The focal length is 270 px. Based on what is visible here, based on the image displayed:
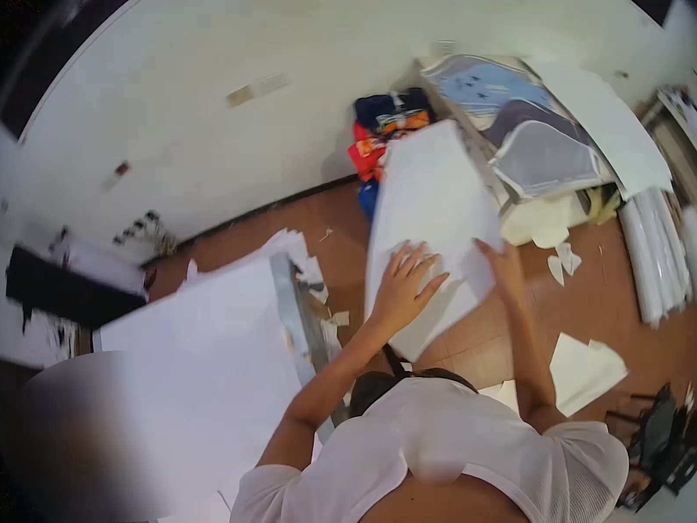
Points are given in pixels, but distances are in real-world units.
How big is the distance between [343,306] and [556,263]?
1329 millimetres

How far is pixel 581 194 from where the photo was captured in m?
0.982

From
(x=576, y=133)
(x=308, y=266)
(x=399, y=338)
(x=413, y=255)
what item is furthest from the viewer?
(x=308, y=266)

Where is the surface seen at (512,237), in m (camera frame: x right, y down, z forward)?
(0.724, -0.112, 1.019)

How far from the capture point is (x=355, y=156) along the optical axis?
116.0 cm

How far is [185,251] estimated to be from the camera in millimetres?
1769

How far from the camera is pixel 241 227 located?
69.67 inches

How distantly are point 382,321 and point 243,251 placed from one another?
1586 millimetres

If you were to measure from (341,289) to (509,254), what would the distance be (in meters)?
1.131

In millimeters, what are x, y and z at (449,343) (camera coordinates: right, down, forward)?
(498, 411, 1219)

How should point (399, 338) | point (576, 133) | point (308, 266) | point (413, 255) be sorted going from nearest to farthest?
point (413, 255), point (399, 338), point (576, 133), point (308, 266)

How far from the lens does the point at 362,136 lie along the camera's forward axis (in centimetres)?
111.7

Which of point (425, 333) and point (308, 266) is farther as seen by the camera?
point (308, 266)

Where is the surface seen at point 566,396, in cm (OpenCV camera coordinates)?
(125.0, 79.0, 101.2)

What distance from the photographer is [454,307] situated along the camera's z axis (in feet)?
1.369

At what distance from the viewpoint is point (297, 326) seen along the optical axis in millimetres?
717

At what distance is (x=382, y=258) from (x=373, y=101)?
88.3 centimetres

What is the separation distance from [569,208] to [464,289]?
45.17 inches

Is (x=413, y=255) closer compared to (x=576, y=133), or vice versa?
(x=413, y=255)

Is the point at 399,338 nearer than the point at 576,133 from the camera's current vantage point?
Yes

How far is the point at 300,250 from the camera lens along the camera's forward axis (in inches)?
59.59

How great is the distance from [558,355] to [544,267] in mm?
533

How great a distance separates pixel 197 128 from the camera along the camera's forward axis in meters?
1.131
